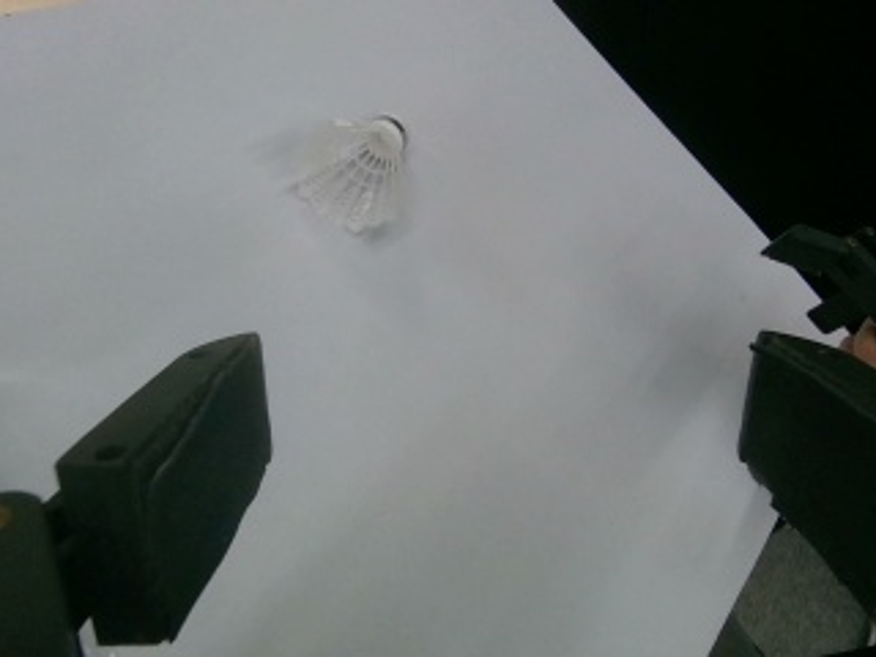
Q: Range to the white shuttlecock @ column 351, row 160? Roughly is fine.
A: Approx. 14in
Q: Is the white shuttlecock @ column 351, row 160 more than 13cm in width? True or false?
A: False
